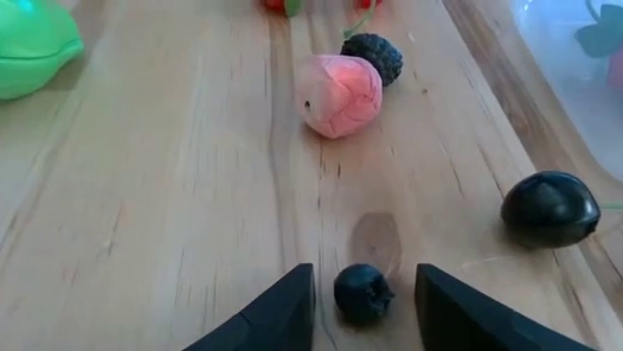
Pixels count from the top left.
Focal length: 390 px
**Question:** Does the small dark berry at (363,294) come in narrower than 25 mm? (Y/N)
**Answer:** Y

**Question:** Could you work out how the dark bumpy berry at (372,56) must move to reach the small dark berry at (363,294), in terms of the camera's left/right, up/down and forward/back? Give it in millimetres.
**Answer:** left 8, down 84 and back 50

